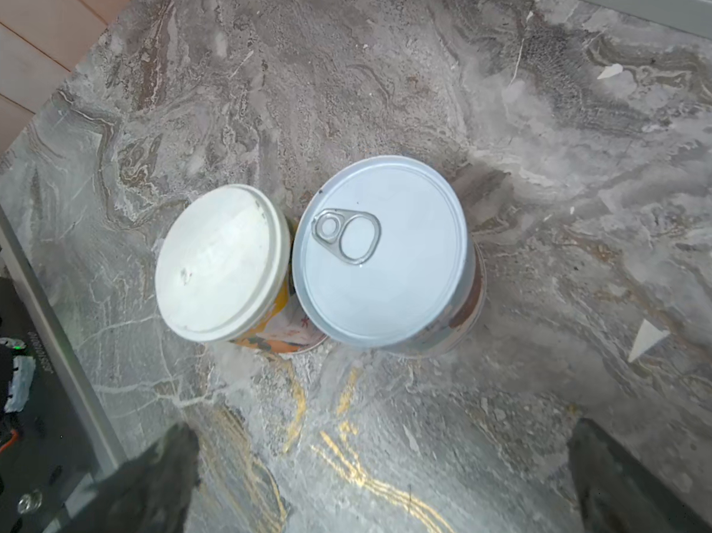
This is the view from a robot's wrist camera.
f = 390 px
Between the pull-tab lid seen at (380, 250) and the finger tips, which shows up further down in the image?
The finger tips
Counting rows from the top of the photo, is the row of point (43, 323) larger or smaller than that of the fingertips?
Smaller
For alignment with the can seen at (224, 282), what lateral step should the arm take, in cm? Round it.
Left by 6cm
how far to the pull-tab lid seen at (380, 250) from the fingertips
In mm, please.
75mm
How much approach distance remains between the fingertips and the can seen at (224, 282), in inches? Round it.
3in
